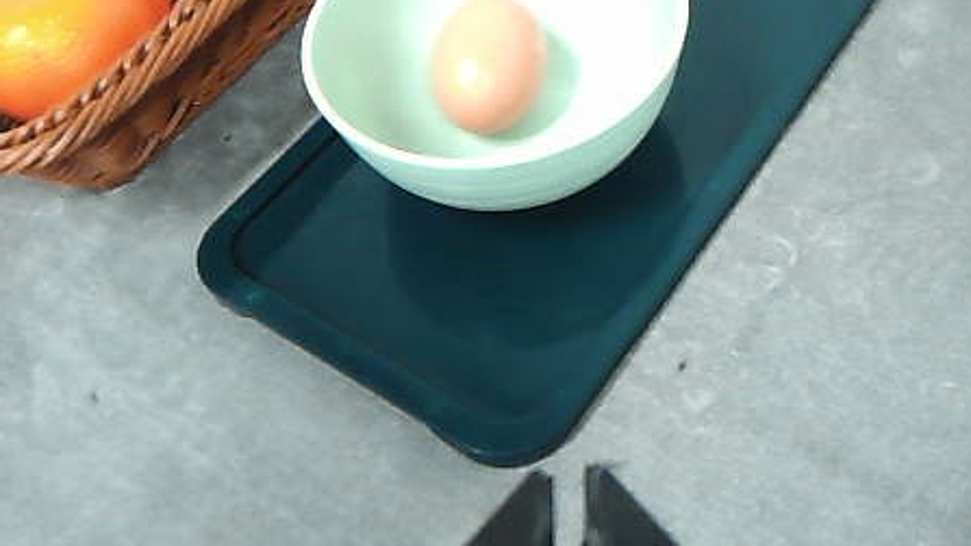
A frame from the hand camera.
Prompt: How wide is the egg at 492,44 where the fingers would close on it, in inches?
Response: 1.7 in

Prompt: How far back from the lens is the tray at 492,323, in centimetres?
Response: 34.0 cm

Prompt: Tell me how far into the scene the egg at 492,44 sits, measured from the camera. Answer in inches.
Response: 14.4 in

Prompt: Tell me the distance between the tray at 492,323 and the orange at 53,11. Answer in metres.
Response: 0.199 m

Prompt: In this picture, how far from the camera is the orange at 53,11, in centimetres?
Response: 36.2 cm

